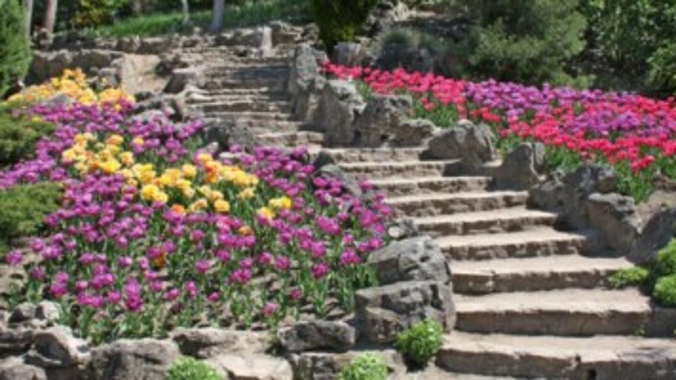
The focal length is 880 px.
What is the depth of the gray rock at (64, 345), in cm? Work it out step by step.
Edge pixels: (34, 334), (89, 357)
True size ≈ 42.9 cm
Size in the image = √((89 - 34)² + (357 - 334)²) = 60 px
Depth = focal length × true size / size in the image = 880 × 42.9 / 60 = 629.2 cm
